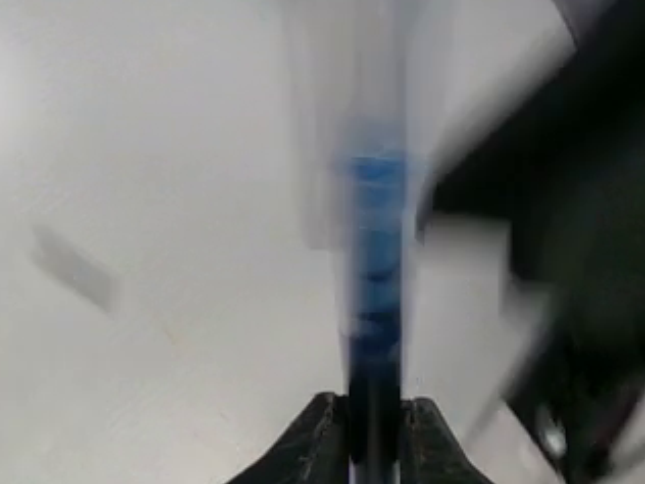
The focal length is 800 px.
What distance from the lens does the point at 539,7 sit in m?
0.693

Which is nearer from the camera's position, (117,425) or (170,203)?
(117,425)

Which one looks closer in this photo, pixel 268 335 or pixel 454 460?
pixel 454 460

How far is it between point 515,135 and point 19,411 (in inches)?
11.17

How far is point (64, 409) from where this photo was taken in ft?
1.164

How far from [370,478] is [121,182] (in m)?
0.296

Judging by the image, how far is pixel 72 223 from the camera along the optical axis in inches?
15.16

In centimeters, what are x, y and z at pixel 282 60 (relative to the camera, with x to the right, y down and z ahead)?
(-2.2, -10.7, 49.4)

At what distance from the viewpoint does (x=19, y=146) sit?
382 millimetres

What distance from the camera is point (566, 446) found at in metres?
0.545

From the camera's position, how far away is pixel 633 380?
1.791 feet

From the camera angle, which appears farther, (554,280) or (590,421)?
(590,421)

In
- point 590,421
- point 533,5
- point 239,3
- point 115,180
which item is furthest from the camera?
point 533,5

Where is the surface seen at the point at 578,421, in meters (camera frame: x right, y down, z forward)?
(0.187, 0.131, 0.560)

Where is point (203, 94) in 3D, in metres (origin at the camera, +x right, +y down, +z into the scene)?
(-0.063, -0.078, 0.451)

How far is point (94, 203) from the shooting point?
39.4 cm

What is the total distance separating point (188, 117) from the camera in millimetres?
442

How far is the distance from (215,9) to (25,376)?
0.235 meters

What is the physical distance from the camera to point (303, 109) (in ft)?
1.614

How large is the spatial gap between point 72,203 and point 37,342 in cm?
6.9

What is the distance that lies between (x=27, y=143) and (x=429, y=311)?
0.252 metres

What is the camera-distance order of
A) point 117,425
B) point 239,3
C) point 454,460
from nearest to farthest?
1. point 454,460
2. point 117,425
3. point 239,3

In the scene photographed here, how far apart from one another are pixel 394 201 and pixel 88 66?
1.098 ft
